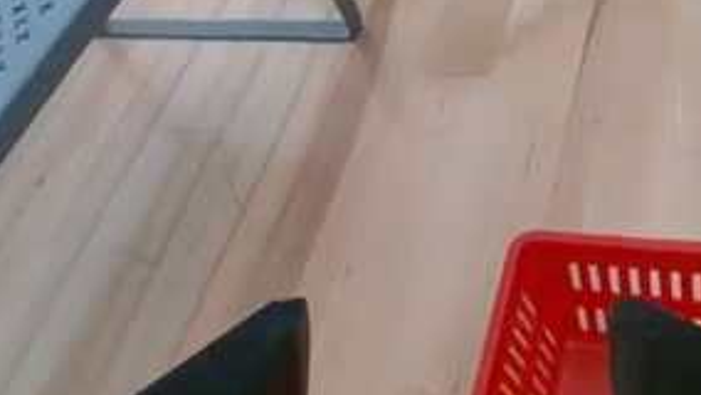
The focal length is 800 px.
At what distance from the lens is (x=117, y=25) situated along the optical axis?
0.589 meters

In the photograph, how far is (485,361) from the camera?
264 mm

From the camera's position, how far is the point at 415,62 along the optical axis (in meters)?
0.452

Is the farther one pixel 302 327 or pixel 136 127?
pixel 136 127

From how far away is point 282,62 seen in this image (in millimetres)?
496

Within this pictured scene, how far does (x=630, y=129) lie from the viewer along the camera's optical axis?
370 millimetres

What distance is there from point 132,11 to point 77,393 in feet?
1.007

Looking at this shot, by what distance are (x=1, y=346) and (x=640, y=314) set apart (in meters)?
0.413

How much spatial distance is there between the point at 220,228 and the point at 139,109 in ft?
0.440

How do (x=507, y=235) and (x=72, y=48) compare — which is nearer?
(x=72, y=48)

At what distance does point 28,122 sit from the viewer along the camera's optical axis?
0.954ft

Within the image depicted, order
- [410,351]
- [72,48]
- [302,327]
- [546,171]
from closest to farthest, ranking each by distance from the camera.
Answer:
[302,327] < [72,48] < [410,351] < [546,171]

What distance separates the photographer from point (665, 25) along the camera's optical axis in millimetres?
400

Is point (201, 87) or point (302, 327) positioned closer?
point (302, 327)

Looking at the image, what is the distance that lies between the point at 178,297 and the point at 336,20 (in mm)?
199

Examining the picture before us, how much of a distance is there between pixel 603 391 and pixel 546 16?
0.725ft

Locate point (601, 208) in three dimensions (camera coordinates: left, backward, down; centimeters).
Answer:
(-11.2, -35.0, 0.5)

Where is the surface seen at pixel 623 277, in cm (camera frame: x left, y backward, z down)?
(-9.7, -28.0, 2.9)

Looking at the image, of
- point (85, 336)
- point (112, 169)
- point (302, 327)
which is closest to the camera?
point (302, 327)

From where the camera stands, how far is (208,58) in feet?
1.732

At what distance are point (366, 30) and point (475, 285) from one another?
0.198 m

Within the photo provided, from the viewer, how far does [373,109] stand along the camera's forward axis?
1.452ft

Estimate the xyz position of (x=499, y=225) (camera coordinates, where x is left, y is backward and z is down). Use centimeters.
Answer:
(-6.9, -36.5, 1.3)
